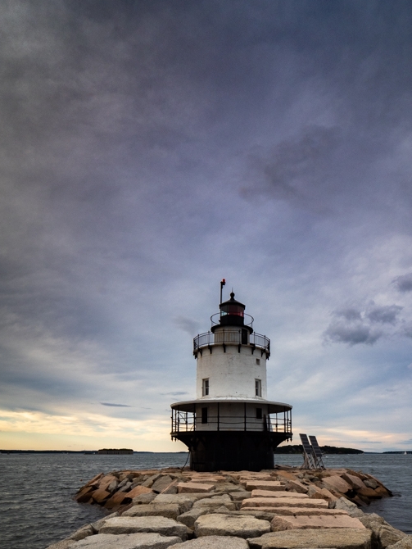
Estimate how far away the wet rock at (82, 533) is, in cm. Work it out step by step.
Edge pixels: (69, 539), (92, 526)
True size ≈ 36.5 cm
Apparent size = √((92 - 69)² + (539 - 526)²) = 26 px
Focal length ≈ 470 px
Distance from the camera = focal length · true size / apparent size = 470 · 36.5 / 26 = 659.8 cm
